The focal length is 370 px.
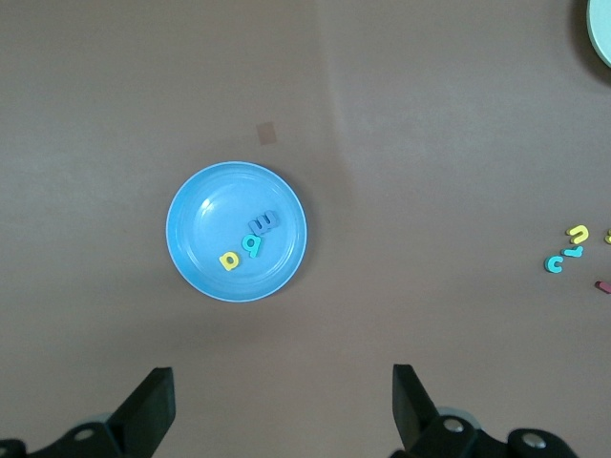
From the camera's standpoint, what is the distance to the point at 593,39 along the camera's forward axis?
48.2cm

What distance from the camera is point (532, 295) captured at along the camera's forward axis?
0.548 meters

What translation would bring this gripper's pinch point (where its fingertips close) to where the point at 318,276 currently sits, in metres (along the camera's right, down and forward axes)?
(0.025, 0.001, 0.383)

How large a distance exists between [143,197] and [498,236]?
1.713ft

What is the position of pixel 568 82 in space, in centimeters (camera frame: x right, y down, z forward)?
(36.4, -21.1, 51.4)

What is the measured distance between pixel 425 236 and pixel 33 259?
583 mm

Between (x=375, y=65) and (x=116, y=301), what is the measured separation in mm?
512

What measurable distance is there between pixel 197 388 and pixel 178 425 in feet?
0.228

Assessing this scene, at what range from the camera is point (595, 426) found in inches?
22.42

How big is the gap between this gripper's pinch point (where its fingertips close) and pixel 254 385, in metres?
0.444

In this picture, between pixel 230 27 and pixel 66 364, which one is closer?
pixel 230 27

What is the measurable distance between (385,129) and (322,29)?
163 millimetres

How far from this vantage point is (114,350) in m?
0.564

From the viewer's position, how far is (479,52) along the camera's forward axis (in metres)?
0.510

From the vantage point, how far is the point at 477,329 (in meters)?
0.554

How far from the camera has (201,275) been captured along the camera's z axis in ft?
1.762

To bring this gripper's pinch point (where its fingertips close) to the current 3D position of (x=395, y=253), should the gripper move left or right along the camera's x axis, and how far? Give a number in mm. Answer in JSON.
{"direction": "right", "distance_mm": 138}

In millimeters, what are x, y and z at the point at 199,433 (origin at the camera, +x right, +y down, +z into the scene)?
(-172, 316, 578)

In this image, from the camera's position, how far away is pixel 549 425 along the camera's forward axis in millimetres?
570

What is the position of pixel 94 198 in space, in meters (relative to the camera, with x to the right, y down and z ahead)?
(-0.314, -0.050, 0.539)

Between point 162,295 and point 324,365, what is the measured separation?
266mm

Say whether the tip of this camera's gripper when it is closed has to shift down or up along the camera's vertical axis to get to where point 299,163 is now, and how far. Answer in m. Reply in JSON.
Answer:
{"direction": "up", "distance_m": 0.162}

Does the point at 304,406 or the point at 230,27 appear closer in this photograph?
the point at 230,27

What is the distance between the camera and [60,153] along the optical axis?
20.94 inches
